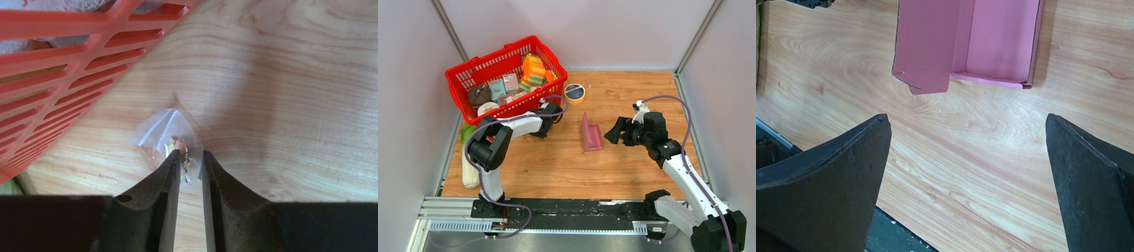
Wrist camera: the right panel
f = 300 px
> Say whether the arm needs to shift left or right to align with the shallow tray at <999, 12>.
right
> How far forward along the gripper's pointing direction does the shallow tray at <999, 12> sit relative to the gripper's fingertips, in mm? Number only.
171
